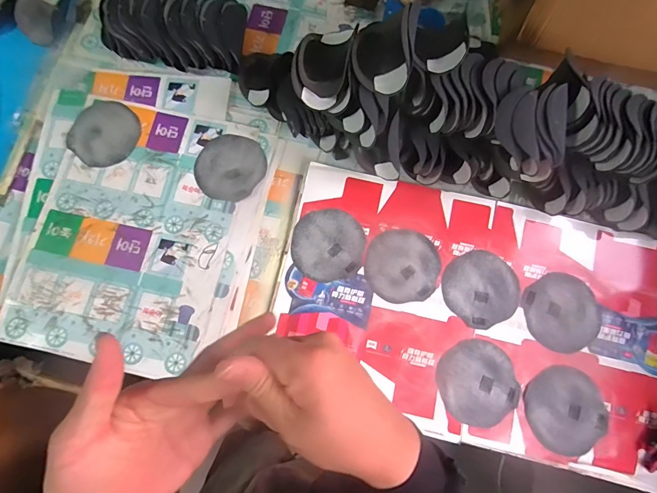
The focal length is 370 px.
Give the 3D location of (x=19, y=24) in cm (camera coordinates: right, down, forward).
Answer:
(-72.7, -52.3, 88.3)

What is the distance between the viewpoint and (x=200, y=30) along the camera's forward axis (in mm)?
790

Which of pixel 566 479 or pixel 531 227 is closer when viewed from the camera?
pixel 531 227

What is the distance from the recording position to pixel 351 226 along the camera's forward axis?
0.773m

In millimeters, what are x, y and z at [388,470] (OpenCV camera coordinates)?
(39, 146, 245)

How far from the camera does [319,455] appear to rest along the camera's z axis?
0.232 metres

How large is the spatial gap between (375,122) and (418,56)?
0.411ft

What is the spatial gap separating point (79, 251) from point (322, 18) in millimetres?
766

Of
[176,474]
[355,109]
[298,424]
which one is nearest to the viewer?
[298,424]

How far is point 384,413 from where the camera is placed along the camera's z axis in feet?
0.846

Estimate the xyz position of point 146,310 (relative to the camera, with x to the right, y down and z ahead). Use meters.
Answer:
(-0.355, 0.125, 0.730)

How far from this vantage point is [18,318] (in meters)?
0.724

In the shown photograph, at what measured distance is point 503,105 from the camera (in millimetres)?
630

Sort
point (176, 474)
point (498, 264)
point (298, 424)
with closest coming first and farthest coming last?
point (298, 424)
point (176, 474)
point (498, 264)

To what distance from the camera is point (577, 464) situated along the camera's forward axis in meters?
0.682

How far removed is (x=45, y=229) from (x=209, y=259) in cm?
34.1

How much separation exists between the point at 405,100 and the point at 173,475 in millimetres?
653

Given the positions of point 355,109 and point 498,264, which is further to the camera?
point 498,264

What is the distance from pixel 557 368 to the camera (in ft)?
2.388

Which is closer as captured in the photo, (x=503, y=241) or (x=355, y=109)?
(x=355, y=109)

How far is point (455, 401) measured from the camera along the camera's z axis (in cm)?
69.8

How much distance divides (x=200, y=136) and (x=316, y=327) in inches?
18.93

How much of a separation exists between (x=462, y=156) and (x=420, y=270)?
244mm
